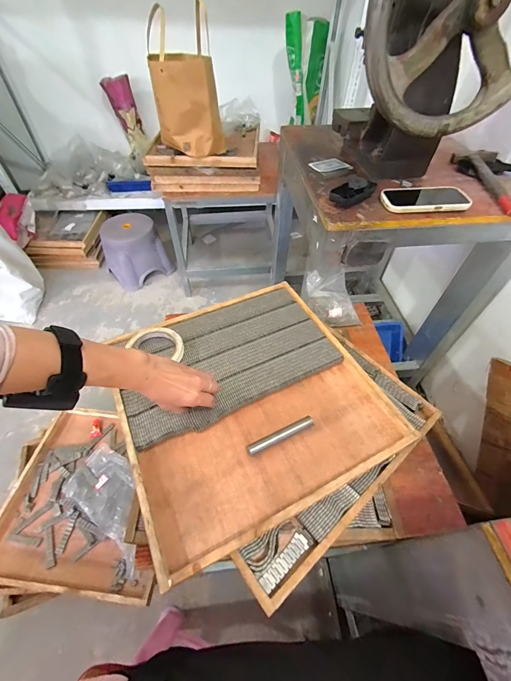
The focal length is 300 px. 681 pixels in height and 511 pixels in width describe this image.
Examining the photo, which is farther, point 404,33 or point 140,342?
point 404,33

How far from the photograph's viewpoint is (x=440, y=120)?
577mm

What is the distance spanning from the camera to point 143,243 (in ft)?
4.726

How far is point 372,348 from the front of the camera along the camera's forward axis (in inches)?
26.73

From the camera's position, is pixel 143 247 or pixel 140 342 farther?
pixel 143 247

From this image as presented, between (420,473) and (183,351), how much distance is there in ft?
1.508

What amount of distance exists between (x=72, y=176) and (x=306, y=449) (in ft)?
6.651

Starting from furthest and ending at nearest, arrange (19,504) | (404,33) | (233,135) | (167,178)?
(233,135)
(167,178)
(19,504)
(404,33)

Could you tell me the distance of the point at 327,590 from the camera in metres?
0.797

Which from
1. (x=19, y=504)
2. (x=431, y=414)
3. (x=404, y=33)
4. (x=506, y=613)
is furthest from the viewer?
(x=19, y=504)

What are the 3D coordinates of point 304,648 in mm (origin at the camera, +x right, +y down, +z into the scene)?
(61, 385, 373)

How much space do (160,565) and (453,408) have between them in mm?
1045

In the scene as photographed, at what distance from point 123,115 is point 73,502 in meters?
1.813

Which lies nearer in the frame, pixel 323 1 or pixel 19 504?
pixel 19 504

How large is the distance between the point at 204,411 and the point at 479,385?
0.858 metres

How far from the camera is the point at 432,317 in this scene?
3.246 feet

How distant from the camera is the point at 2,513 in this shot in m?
0.710

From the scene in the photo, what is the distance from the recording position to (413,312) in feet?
3.884

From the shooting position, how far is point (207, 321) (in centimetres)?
59.8

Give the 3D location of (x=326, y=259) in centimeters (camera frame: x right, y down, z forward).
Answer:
(15.6, -17.8, 65.7)

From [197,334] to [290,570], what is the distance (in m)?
0.393

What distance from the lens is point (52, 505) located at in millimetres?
731

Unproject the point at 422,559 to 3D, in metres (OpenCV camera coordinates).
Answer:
(0.211, 0.277, 0.378)
